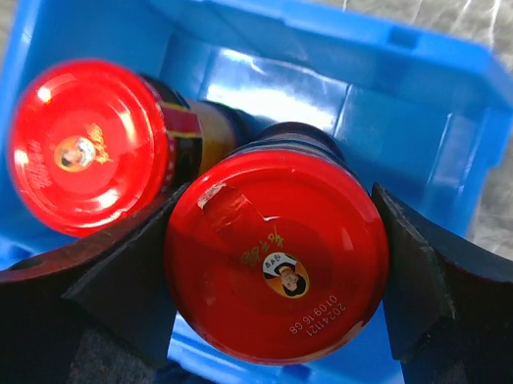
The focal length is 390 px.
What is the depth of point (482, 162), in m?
0.196
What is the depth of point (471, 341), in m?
0.061
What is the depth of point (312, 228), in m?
0.106
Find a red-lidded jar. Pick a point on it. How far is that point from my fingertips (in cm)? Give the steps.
Where the fingertips would meet: pixel (281, 195), depth ~ 14.9 cm
Red-lidded jar: pixel (278, 254), depth ~ 10.8 cm
Forward = object depth - fingertip depth = 10.8 - 14.9 = -4.1 cm
Right of the fingertips ~ 0.0 cm
Down from the fingertips ~ 1.1 cm
Distance = sqrt(forward**2 + right**2 + down**2) = sqrt((-4.1)**2 + 0.0**2 + 1.1**2) = 4.2 cm
